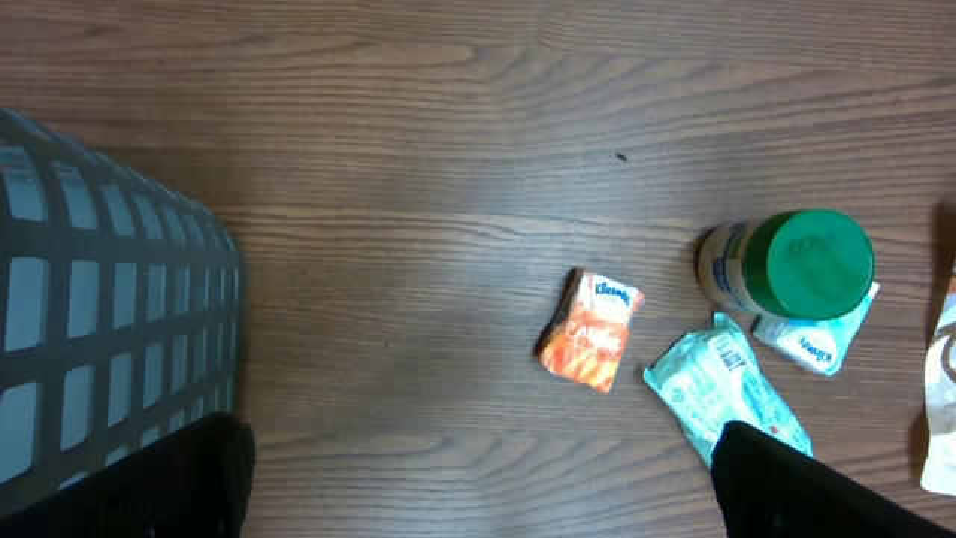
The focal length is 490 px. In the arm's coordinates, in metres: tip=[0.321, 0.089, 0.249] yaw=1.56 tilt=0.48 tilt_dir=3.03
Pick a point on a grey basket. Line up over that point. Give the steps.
Grey basket: at (124, 269)
Where the gripper would land: (460, 322)
Gap right in the image ≈ -0.136 m
Gap up in the image ≈ 0.036 m
Image right, in the arm's axes = (cos(yaw), sin(yaw)) = (cos(1.56), sin(1.56)) = (0.011, 1.000)
Image up, in the arm's axes = (-sin(yaw), cos(yaw)) = (-1.000, 0.011)
Move = gap right × image right + gap up × image up = -0.136 × (0.011, 1.000) + 0.036 × (-1.000, 0.011) = (-0.037, -0.136) m
Goal = tip + move = (0.321, 0.089) + (-0.037, -0.136) = (0.284, -0.047) m
Distance to move = √((-0.037)² + (-0.136)²) = 0.141 m
Lined up already (within 0.02 m)? 0.141 ≥ 0.02, so no
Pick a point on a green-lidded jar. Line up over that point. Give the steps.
Green-lidded jar: at (784, 263)
Where the gripper would land: (460, 322)
Gap right in the image ≈ 0.185 m
Gap up in the image ≈ 0.042 m
Image right, in the arm's axes = (cos(yaw), sin(yaw)) = (cos(1.56), sin(1.56)) = (0.011, 1.000)
Image up, in the arm's axes = (-sin(yaw), cos(yaw)) = (-1.000, 0.011)
Move = gap right × image right + gap up × image up = 0.185 × (0.011, 1.000) + 0.042 × (-1.000, 0.011) = (-0.040, 0.185) m
Goal = tip + move = (0.321, 0.089) + (-0.040, 0.185) = (0.281, 0.274) m
Distance to move = √((-0.040)² + 0.185²) = 0.189 m
Lined up already (within 0.02 m)? 0.189 ≥ 0.02, so no
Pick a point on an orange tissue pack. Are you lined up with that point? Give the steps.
Orange tissue pack: at (589, 331)
Where the gripper would land: (460, 322)
Gap right in the image ≈ 0.086 m
Gap up in the image ≈ -0.002 m
Image right, in the arm's axes = (cos(yaw), sin(yaw)) = (cos(1.56), sin(1.56)) = (0.011, 1.000)
Image up, in the arm's axes = (-sin(yaw), cos(yaw)) = (-1.000, 0.011)
Move = gap right × image right + gap up × image up = 0.086 × (0.011, 1.000) + (-0.002) × (-1.000, 0.011) = (0.003, 0.086) m
Goal = tip + move = (0.321, 0.089) + (0.003, 0.086) = (0.324, 0.175) m
Distance to move = √(0.003² + 0.086²) = 0.086 m
Lined up (within 0.02 m)? 0.086 ≥ 0.02, so no
